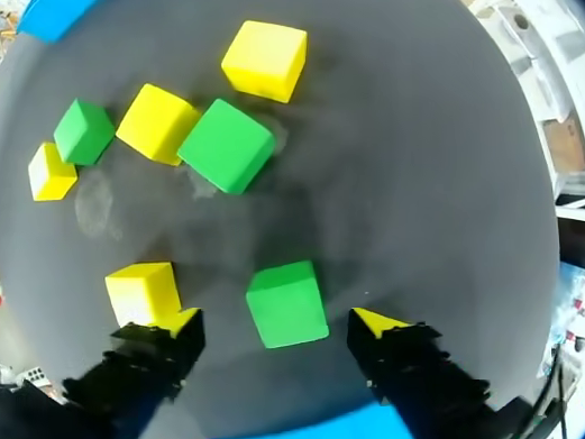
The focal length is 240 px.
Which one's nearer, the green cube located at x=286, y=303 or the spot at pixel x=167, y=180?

The green cube located at x=286, y=303 is closest.

